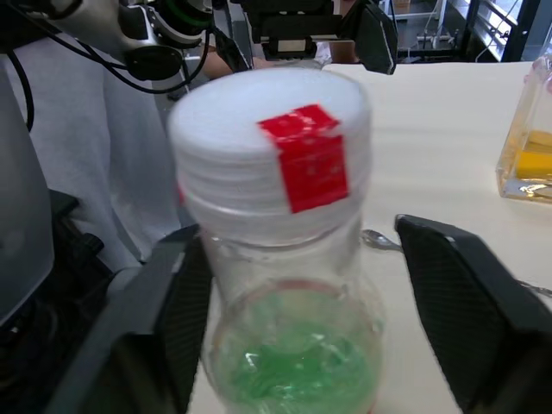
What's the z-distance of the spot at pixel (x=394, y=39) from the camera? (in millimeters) 178 millimeters
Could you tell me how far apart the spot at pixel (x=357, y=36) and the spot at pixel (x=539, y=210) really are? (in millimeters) 235 millimeters
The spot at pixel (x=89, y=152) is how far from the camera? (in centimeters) 75.8 centimeters
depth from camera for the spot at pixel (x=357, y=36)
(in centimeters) 21.7 centimeters
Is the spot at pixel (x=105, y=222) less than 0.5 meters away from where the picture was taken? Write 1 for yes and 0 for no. 0
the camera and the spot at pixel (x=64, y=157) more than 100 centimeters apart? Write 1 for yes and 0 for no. 0
